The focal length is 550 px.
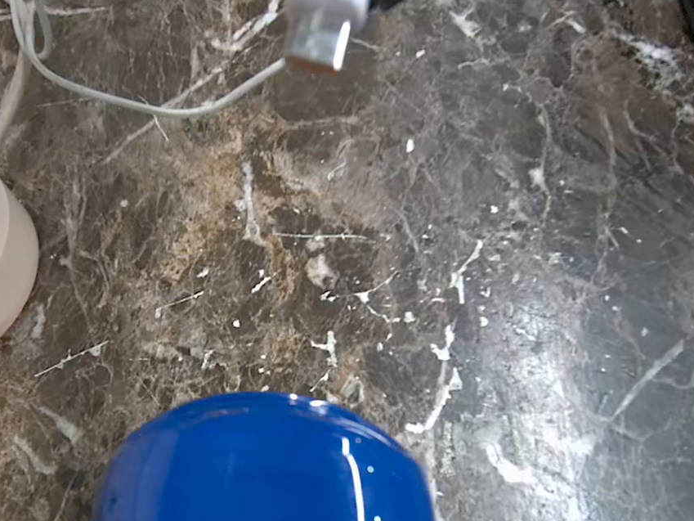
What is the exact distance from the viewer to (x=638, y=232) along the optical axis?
0.270 metres

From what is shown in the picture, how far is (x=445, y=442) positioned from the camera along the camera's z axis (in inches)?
8.61

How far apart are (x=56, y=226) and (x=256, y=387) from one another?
0.128m

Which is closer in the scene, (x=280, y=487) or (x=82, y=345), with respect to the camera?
(x=280, y=487)

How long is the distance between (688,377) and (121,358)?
0.760 ft

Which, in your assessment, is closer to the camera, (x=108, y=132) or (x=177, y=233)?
(x=177, y=233)

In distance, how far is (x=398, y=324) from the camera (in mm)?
242

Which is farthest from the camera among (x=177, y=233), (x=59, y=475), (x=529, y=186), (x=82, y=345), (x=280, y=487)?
(x=529, y=186)

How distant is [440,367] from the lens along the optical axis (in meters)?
0.234

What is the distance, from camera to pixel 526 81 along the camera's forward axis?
31.0 centimetres

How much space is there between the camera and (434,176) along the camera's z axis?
0.918 ft

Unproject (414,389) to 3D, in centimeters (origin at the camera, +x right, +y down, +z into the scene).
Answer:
(2.6, 5.0, 22.8)

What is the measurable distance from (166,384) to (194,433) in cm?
15.9

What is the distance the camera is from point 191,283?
0.808 ft

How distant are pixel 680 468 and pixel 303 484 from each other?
0.660 feet

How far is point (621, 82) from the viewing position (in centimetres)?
31.2

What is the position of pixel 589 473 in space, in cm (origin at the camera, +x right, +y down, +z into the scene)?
(9.0, 7.7, 21.8)

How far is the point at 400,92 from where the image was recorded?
0.998ft

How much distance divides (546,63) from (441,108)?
0.195ft

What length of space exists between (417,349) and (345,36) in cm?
17.4

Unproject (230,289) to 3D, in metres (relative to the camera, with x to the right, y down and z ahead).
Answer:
(-0.054, 0.013, 0.246)

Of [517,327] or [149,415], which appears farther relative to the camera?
[517,327]

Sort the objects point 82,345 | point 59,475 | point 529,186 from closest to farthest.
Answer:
point 59,475
point 82,345
point 529,186
